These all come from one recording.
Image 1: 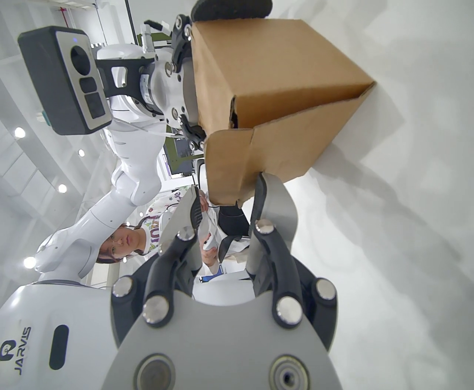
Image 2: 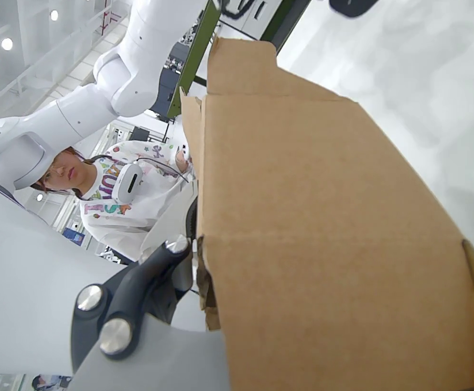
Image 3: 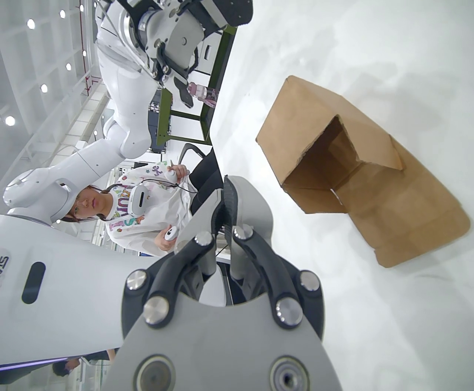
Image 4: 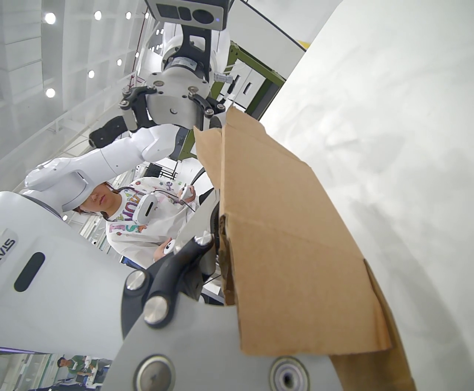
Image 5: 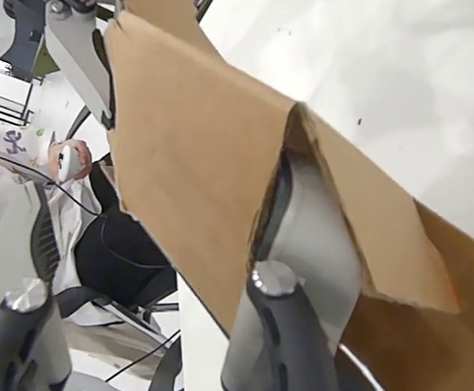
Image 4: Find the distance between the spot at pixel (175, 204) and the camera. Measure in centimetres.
~94.0 centimeters

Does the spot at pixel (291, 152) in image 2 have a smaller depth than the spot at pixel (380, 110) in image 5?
Yes

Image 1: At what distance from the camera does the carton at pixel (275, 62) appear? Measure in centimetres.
~8.7 centimeters

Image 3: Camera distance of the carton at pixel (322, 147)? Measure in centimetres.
~22.4 centimeters

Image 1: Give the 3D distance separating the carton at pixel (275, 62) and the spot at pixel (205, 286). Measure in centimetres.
~53.0 centimeters

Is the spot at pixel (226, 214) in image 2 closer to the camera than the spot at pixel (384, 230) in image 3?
Yes

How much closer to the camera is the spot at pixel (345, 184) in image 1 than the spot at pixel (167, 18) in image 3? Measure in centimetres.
7.9 centimeters

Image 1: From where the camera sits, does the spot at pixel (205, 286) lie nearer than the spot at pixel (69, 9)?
Yes

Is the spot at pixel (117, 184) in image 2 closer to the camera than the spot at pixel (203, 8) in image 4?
No

